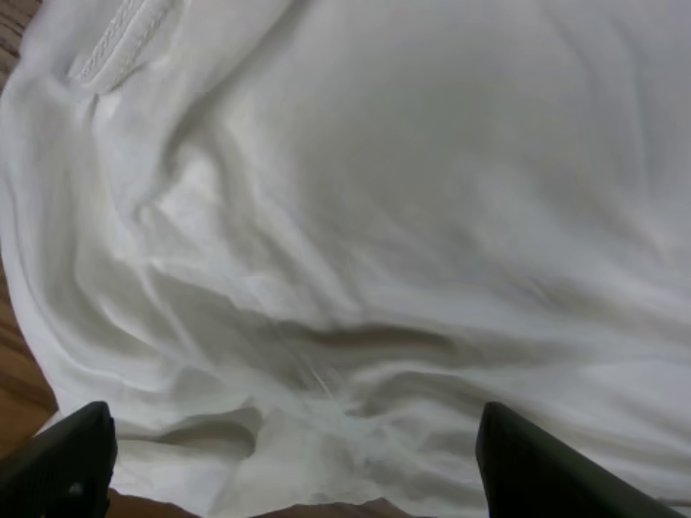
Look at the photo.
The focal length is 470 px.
### Estimate the camera's range to the spot at pixel <341, 38>. In centimetres, please. Just the number.
12.2

### Estimate the camera's range to the spot at pixel <639, 276>. In centimetres, please. Just the number.
18.4

### Estimate the camera's range to the spot at pixel <51, 392>. In centimetres, please. Just the number.
17.0

### Estimate the camera's range to the spot at pixel <222, 194>. In centimetres, please. Just the number.
14.0

